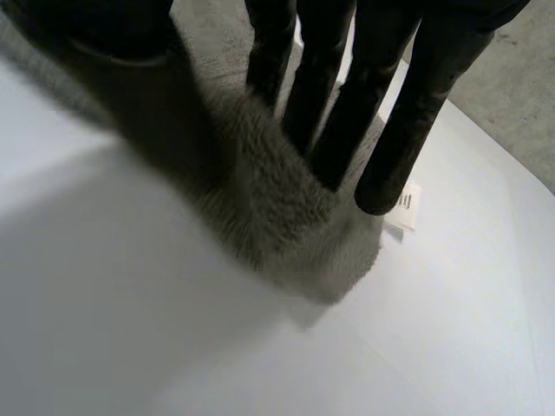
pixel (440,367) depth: 14.7 centimeters.
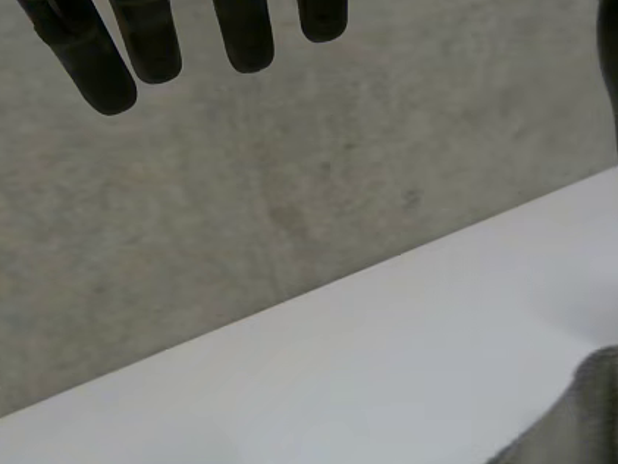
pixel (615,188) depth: 84.3 centimeters.
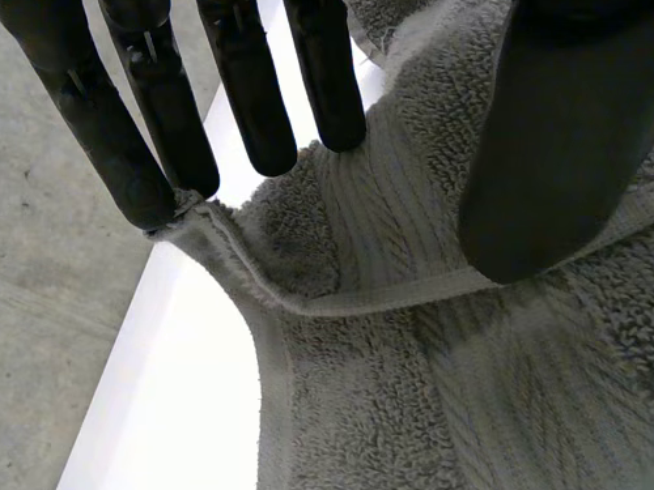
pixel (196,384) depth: 36.8 centimeters.
